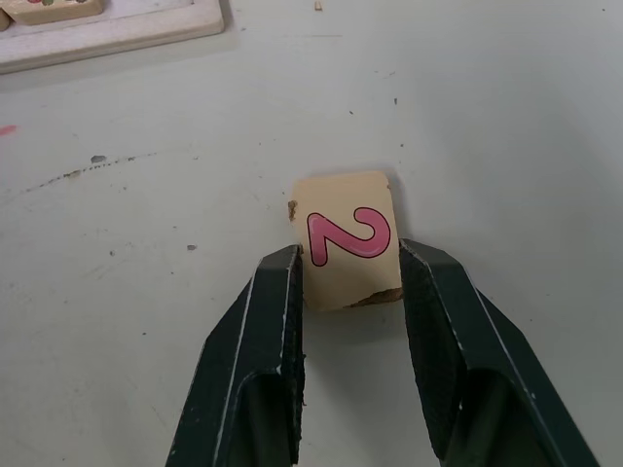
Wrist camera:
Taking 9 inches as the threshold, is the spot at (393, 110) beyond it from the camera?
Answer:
no
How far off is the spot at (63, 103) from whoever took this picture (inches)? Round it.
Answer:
4
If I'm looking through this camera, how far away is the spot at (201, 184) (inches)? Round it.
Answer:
4
